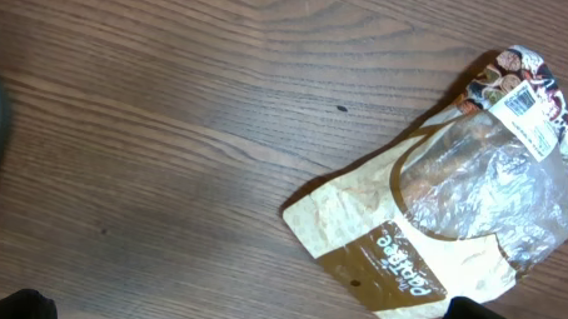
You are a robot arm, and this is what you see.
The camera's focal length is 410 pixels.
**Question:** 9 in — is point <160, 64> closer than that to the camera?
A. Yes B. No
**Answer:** B. No

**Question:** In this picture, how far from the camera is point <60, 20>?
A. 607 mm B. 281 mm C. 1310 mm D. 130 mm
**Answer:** B. 281 mm

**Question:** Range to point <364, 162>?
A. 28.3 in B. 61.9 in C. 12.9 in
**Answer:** C. 12.9 in

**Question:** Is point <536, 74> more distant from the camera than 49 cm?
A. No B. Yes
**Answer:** A. No

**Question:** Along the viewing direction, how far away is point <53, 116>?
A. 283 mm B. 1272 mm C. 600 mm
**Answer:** A. 283 mm

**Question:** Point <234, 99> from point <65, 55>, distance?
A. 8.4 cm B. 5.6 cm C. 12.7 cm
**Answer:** C. 12.7 cm

